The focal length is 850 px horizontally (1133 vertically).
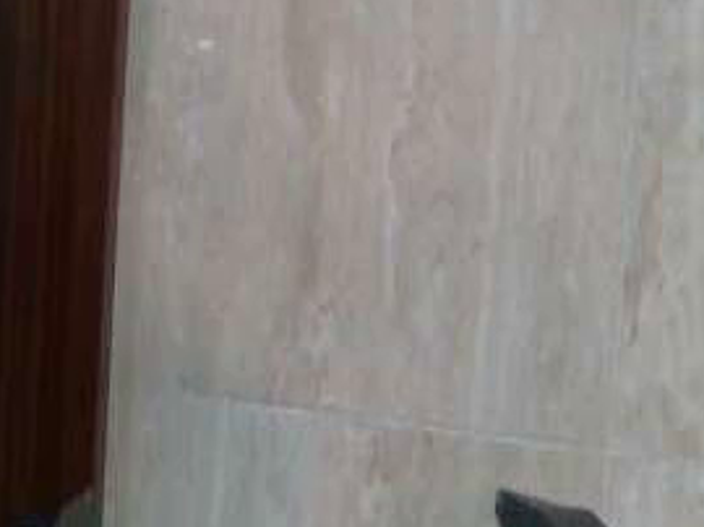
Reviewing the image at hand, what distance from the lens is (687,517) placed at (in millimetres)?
423

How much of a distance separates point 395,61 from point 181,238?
0.125m

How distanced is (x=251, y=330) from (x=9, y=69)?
158 millimetres

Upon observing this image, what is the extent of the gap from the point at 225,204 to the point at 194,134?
3.1 cm

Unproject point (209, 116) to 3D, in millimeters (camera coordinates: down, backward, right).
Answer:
(-56, -417, -72)

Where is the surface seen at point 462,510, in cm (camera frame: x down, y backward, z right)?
(9.0, -42.3, 5.3)

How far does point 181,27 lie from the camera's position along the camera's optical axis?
416 mm

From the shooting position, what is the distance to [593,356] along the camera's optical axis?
0.421 meters

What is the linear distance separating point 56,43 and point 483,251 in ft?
0.735

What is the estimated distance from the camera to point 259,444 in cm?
42.3

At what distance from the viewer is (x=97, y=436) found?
409mm

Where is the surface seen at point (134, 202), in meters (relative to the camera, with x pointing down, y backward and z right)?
(-0.024, -0.419, -0.111)

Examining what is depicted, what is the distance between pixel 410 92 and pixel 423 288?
0.072 metres

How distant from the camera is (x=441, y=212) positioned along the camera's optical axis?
419 mm

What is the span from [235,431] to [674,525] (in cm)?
21.3

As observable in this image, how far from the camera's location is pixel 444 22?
41.6cm

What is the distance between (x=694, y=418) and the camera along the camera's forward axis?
422mm

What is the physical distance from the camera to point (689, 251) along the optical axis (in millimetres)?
420
